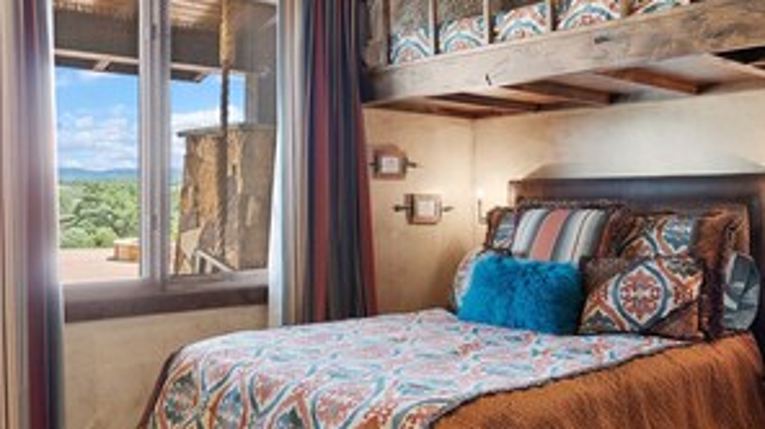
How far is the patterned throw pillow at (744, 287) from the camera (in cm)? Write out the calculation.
Endpoints: (744, 253), (740, 332)
True span ≈ 34.0 cm
Span in pixels = sqrt((744 - 740)^2 + (332 - 253)^2) = 79 px
Focal length ≈ 770 px
Distance = focal length * true span / span in pixels = 770 * 34.0 / 79 = 331.4 cm
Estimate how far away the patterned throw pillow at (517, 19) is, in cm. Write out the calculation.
Endpoints: (492, 31), (547, 16)
True span ≈ 25.0 cm
Span in pixels = sqrt((547 - 492)^2 + (31 - 16)^2) = 57 px
Distance = focal length * true span / span in pixels = 770 * 25.0 / 57 = 337.7 cm
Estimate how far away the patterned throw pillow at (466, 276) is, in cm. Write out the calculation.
Endpoints: (489, 251), (453, 309)
True span ≈ 33.2 cm
Span in pixels = sqrt((489 - 453)^2 + (309 - 251)^2) = 68 px
Distance = focal length * true span / span in pixels = 770 * 33.2 / 68 = 375.9 cm
